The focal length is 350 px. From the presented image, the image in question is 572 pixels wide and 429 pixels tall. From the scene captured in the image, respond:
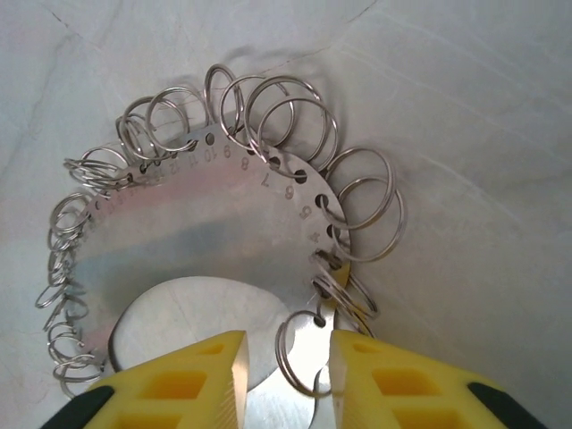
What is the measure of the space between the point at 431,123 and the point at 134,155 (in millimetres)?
117

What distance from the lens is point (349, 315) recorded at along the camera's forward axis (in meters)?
0.101

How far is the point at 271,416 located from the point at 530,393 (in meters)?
0.079

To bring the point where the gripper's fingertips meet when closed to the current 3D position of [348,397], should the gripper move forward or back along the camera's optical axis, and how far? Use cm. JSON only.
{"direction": "back", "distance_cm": 2.3}

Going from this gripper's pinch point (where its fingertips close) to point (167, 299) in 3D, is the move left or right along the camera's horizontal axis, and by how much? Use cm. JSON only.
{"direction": "left", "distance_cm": 4.9}

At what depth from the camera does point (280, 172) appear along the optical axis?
0.354 ft

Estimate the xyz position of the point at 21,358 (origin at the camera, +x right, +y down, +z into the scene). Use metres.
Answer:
(-0.182, 0.100, 0.243)

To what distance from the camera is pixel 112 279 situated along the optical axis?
16.8cm

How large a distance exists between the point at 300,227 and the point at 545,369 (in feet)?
0.222

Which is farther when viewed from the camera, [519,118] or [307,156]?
[307,156]

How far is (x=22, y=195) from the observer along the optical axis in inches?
8.54

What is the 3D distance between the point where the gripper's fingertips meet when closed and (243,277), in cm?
3.5

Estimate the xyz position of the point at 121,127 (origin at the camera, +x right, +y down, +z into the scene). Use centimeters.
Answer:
(-7.0, -3.9, 15.2)

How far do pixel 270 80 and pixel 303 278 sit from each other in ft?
0.202

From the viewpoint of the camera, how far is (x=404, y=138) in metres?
0.088

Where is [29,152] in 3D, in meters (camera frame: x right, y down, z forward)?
(-0.150, -0.038, 0.207)

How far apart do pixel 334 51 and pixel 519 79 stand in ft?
0.149

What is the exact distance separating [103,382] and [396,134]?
0.281 feet

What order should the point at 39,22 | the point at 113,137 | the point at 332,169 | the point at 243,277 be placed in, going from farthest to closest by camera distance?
the point at 39,22
the point at 113,137
the point at 243,277
the point at 332,169

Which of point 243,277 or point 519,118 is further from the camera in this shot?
point 243,277

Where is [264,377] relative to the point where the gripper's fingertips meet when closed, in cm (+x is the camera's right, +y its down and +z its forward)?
(-0.8, 2.1, 2.8)

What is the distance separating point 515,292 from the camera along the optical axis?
0.078m

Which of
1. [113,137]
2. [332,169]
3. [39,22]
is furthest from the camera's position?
[39,22]

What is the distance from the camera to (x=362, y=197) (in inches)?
3.77

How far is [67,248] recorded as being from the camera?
190mm

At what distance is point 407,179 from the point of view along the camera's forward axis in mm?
89

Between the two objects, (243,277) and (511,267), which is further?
(243,277)
